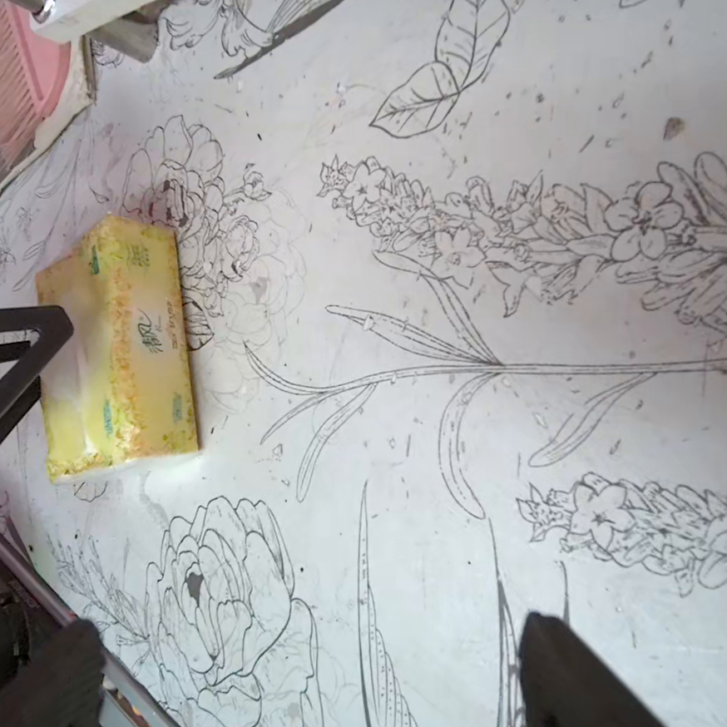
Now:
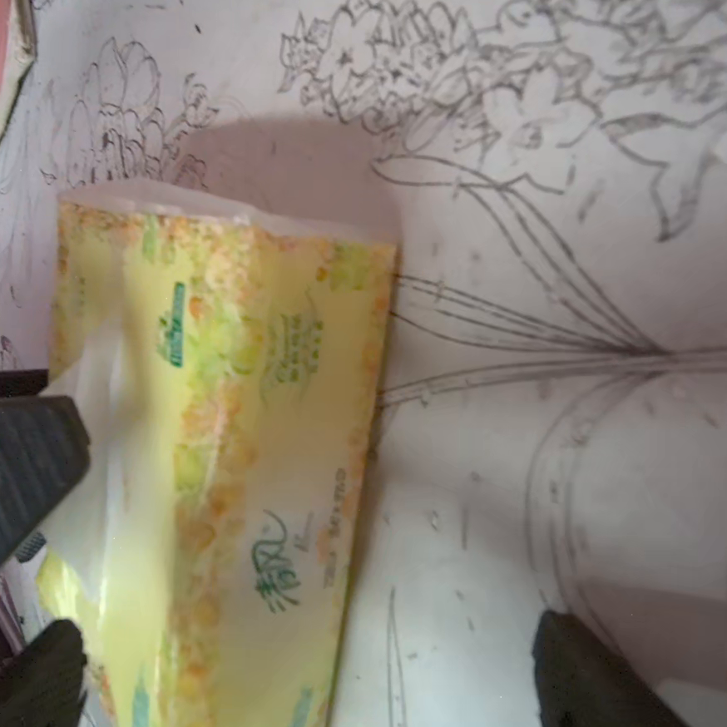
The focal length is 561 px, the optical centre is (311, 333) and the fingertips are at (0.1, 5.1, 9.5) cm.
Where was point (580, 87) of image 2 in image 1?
[478, 242]
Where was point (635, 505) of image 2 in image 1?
[485, 430]
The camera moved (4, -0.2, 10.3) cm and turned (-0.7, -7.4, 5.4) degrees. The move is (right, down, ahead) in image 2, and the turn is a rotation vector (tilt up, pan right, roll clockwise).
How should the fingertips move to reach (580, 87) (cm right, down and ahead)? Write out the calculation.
Match in image 1: (478, 242)
Lens distortion: small
Corrected for the turn = (478, 242) rotated by (0.7, 7.4, -5.4) degrees = (551, 211)
Parallax in y = 211 - 87 = 124 px
Pixels from centre = 211 - 333 = -122 px
Depth = (focal length * move down - pixels from centre * move ahead) / parallax = (561 * (-0.2) - (-122) * 10.3) / 124 = (-112.2 - (-1256.6)) / 124 = 1144.4 / 124 = 9.2 cm
Right of the camera ≈ 4.5 cm
Down from the camera ≈ -3.8 cm
From the fingertips = (right, down, depth) - fingertips = (4.5, -3.8, 9.2) - (0.1, 5.1, 9.5) = (4.4, -8.9, -0.3) cm
If I closed now, would that point be between the fingertips? no
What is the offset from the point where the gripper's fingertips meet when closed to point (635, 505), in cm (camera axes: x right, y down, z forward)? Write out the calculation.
Match in image 1: (485, 430)
Lens distortion: small
Corrected for the turn = (485, 430) rotated by (0.7, 7.4, -5.4) degrees = (576, 407)
Parallax in y = 407 - 505 = -98 px
Pixels from centre = 407 - 333 = 74 px
Depth = (focal length * move down - pixels from centre * move ahead) / parallax = (561 * (-0.2) - 74 * 10.3) / (-98) = (-112.2 - 762.2) / (-98) = -874.4 / (-98) = 8.9 cm
Right of the camera = (x - centre x) * depth / focal length = (635 - 311) * 8.9 / 561 = 5.1 cm
Down from the camera = (y - centre y) * depth / focal length = (505 - 333) * 8.9 / 561 = 2.7 cm
From the fingertips = (right, down, depth) - fingertips = (5.1, 2.7, 8.9) - (0.1, 5.1, 9.5) = (5.0, -2.4, -0.6) cm
If I closed now, would that point be between the fingertips? no
